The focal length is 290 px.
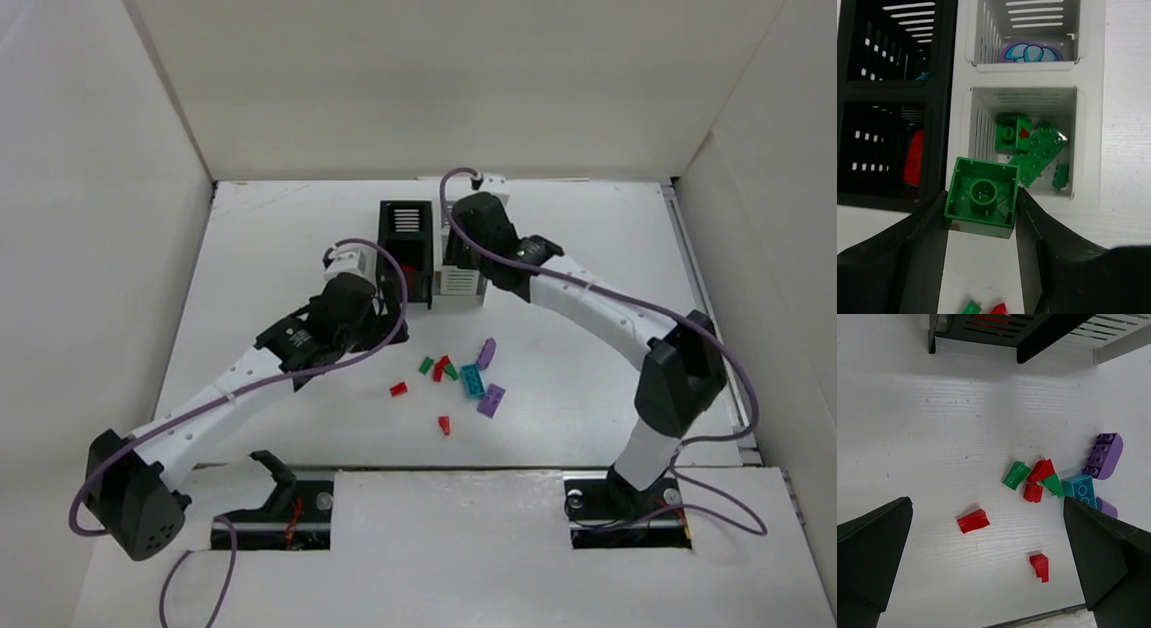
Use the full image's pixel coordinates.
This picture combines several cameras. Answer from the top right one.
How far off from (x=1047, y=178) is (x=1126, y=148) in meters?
0.091

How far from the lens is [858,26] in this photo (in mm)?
244

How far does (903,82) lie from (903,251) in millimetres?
176

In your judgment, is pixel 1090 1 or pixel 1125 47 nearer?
pixel 1090 1

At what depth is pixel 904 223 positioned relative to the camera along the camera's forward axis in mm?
98

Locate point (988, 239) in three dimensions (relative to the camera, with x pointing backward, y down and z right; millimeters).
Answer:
(-329, 95, -6)

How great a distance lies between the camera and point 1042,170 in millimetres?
298

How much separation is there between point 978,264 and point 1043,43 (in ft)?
0.852

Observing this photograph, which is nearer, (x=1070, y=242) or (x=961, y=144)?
(x=1070, y=242)

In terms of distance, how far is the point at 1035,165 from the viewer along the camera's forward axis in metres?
0.288

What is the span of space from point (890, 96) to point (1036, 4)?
5.95 inches

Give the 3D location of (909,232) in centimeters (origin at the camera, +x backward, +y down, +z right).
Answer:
(-8.9, 2.4, -2.7)

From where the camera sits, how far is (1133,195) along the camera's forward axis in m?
0.297

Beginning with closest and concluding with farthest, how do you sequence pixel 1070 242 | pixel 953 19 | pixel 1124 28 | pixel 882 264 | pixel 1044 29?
pixel 882 264 < pixel 1070 242 < pixel 953 19 < pixel 1044 29 < pixel 1124 28

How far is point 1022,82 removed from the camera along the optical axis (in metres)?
0.200

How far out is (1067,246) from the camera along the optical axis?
0.247 ft

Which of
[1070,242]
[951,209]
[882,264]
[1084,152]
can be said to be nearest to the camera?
[882,264]

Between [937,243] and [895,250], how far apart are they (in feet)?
0.127

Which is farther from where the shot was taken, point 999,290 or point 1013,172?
point 999,290

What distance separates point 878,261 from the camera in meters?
0.059

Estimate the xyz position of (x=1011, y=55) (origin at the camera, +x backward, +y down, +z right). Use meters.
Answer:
(-0.279, -0.100, 0.017)

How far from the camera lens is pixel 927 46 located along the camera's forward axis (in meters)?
0.327

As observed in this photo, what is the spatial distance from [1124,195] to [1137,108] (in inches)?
3.73
